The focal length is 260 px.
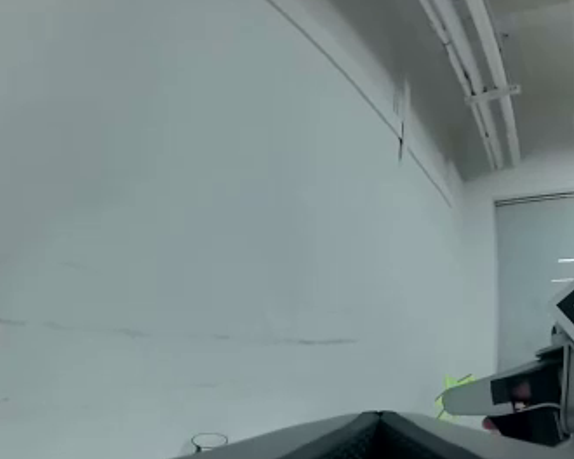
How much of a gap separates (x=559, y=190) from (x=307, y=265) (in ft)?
7.685

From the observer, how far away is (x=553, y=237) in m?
1.442

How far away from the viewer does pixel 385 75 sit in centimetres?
141.5

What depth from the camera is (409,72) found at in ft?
5.544

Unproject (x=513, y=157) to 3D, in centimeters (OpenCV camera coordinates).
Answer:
(194.9, -78.1, 180.9)

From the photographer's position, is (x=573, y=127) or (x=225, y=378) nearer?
(x=225, y=378)

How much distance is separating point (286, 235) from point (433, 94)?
6.979 ft

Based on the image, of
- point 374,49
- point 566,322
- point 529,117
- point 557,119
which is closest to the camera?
point 566,322

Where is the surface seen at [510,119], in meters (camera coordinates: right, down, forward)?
(1.602, -0.968, 1.527)

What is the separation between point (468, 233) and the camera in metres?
2.027

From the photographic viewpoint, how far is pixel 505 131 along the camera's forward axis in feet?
5.703

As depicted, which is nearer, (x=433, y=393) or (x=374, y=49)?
(x=433, y=393)

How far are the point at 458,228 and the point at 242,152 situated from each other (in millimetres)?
1945

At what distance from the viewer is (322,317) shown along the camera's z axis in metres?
0.809

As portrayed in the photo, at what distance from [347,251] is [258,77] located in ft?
2.097

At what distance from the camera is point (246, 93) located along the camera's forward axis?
2.536 ft

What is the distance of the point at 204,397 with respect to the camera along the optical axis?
21.23 inches

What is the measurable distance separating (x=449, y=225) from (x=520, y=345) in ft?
3.861

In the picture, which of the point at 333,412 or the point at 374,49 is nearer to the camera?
the point at 333,412

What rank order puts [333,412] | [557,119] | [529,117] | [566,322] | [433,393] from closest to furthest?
[566,322]
[333,412]
[433,393]
[557,119]
[529,117]

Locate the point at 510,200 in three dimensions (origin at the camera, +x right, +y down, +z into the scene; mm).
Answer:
(1954, -369, 1835)

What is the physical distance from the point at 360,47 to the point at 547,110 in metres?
2.150

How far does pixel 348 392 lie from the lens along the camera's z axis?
805mm
